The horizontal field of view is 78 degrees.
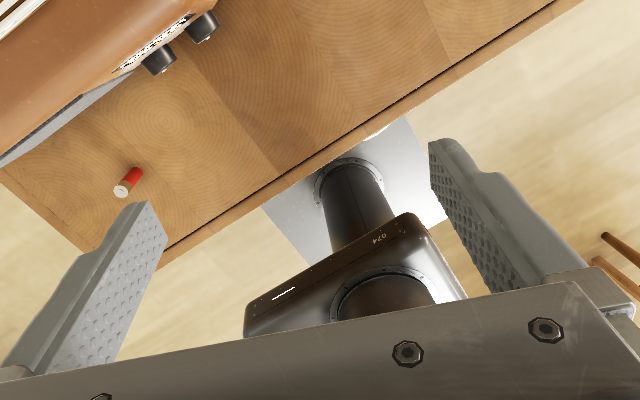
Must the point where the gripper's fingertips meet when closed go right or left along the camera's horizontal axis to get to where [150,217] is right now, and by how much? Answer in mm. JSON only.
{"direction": "left", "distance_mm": 53}

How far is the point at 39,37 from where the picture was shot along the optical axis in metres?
0.233

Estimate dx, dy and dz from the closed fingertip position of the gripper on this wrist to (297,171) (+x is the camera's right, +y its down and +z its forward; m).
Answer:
(-0.015, -0.030, 0.302)

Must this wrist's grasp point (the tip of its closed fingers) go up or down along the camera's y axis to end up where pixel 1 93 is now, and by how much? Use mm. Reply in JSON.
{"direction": "up", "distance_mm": 63}

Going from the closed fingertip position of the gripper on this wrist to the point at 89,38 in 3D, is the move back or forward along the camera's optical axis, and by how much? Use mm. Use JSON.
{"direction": "forward", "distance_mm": 82}

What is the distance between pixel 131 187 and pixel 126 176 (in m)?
0.016

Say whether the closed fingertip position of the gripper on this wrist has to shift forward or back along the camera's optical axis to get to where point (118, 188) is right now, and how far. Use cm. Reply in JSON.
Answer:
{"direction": "forward", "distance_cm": 23.9}

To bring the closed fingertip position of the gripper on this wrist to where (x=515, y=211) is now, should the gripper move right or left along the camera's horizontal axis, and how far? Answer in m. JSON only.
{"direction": "right", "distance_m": 0.062}

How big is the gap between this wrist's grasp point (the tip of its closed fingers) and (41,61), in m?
0.196

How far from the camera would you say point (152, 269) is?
14.5 cm

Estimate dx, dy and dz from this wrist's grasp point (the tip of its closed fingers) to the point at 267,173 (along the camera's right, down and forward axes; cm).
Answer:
(-4.9, -2.7, 29.8)

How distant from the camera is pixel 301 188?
1085 mm

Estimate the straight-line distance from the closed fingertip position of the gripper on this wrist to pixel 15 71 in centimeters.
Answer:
20.8

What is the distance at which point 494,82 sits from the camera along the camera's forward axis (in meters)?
1.305

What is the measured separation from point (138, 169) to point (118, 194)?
46mm

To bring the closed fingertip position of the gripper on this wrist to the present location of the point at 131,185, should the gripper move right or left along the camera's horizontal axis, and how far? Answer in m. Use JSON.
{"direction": "left", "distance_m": 0.182}

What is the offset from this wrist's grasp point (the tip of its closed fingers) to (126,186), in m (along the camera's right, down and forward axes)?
(-0.182, -0.011, 0.241)

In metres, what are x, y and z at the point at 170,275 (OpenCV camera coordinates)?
(-0.581, 0.293, 1.535)

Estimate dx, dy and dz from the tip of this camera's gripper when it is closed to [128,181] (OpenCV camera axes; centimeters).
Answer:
(-18.4, -1.6, 25.0)
